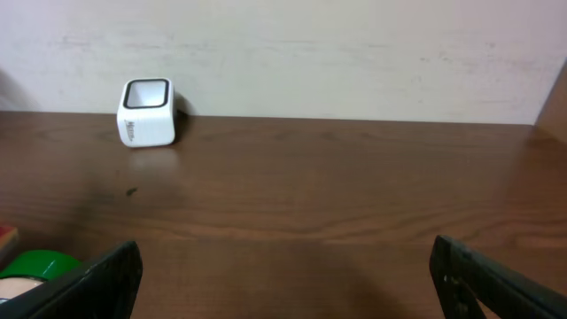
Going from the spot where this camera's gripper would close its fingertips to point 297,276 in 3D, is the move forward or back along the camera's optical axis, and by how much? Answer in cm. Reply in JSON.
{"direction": "forward", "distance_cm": 18.4}

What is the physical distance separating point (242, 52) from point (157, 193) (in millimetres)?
313

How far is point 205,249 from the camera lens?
1.003ft

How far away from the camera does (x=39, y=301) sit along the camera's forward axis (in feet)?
0.197

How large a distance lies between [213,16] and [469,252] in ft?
1.809

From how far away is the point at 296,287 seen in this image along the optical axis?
0.878 ft

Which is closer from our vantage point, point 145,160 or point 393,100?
point 145,160

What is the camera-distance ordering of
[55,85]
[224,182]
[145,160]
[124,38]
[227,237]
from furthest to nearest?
[55,85] → [124,38] → [145,160] → [224,182] → [227,237]

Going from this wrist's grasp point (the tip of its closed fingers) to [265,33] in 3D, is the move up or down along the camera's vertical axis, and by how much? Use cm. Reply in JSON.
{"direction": "up", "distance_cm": 26.7}

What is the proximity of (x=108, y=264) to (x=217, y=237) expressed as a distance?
0.814 feet

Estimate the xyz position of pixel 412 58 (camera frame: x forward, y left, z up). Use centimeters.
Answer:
(54.8, -25.2, 19.1)

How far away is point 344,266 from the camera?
289mm

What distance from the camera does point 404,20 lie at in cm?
51.5

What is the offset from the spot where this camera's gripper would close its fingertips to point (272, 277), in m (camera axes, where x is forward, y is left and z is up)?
(0.182, 0.008, -0.080)

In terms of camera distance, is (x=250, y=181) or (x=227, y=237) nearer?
(x=227, y=237)

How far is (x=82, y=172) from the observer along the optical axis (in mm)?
424

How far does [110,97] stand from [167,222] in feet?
1.307

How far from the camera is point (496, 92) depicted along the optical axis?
22.76 inches

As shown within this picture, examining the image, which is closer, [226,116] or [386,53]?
[386,53]

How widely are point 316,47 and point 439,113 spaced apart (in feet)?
0.979

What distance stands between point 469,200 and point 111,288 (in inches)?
16.79

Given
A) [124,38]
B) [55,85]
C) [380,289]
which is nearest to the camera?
[380,289]

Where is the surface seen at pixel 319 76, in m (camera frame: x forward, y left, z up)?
(0.569, -0.076, 0.162)

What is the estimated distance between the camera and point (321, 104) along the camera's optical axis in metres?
0.599

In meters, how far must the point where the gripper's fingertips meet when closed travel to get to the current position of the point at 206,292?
0.201

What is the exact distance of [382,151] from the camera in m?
0.496

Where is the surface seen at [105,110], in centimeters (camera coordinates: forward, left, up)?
(61.4, 37.7, 10.3)
